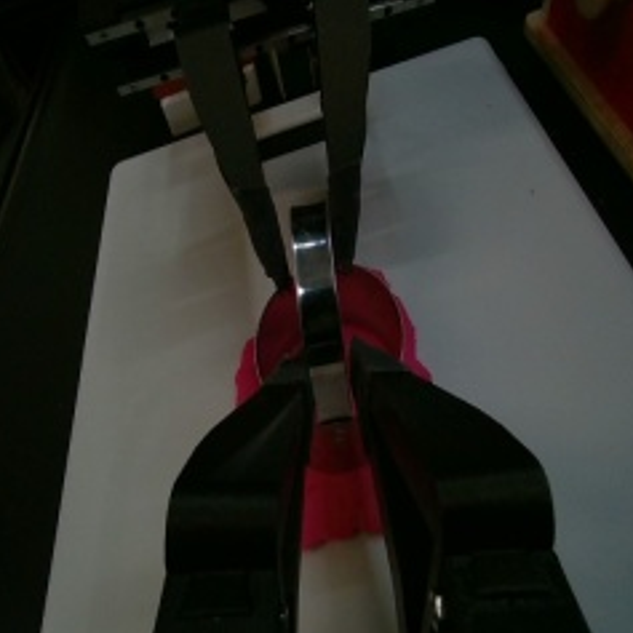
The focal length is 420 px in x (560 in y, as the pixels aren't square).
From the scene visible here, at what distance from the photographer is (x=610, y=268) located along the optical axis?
0.181m

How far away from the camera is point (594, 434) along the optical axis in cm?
15.0

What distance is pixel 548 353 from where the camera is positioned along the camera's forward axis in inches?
6.59

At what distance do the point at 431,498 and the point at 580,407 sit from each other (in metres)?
0.111

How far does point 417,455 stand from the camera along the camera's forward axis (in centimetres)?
8.1

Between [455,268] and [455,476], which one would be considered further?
[455,268]

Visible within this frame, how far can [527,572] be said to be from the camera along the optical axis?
69 mm

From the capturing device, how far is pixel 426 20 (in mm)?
323

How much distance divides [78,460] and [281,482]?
15.3 centimetres

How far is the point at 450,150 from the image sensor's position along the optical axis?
0.239m

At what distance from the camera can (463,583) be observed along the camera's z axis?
69 mm

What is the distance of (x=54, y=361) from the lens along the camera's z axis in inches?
8.60

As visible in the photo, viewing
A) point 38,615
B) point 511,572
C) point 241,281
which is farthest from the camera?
point 241,281

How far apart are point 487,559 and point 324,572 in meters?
0.089

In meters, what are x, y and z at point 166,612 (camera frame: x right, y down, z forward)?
(-0.024, 0.036, 0.066)

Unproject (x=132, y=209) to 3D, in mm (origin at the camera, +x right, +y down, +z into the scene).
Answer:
(-120, -52, 269)

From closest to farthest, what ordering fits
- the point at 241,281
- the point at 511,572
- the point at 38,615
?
the point at 511,572 → the point at 38,615 → the point at 241,281

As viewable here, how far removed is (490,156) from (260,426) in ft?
0.638

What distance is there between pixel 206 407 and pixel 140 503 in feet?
0.130

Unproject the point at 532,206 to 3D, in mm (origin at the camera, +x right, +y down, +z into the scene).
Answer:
(106, -40, 206)

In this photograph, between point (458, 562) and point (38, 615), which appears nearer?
point (458, 562)

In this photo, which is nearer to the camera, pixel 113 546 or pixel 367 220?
pixel 113 546

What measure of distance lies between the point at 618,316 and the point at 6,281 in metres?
0.334
